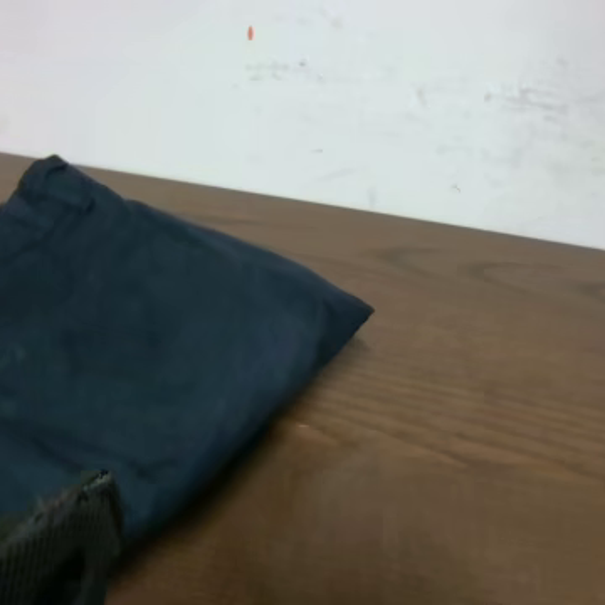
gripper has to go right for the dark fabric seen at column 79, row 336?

No

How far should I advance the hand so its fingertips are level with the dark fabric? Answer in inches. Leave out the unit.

6.6

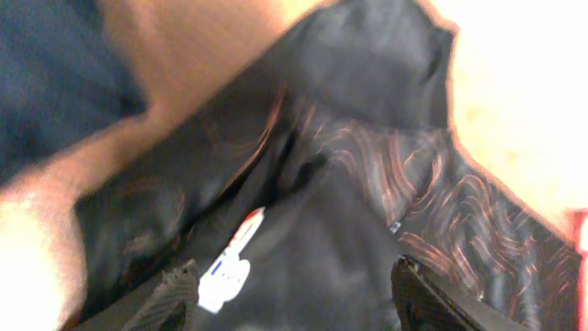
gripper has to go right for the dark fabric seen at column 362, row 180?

Yes

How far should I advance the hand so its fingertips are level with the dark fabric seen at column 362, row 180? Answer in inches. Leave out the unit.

5.6

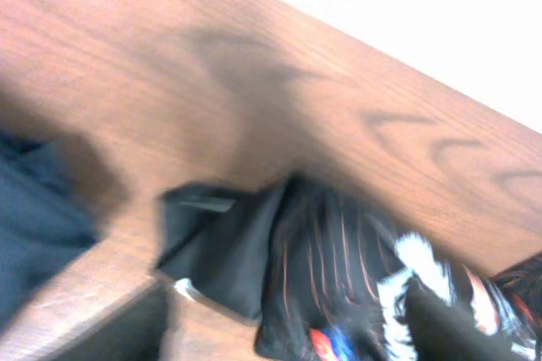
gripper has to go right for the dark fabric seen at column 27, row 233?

No

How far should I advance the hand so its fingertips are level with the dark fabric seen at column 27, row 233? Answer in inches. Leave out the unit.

2.8

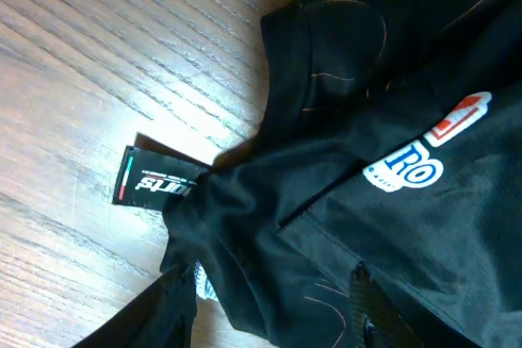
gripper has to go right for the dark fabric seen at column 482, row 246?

Yes

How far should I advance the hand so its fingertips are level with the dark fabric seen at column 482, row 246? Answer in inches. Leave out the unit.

1.8

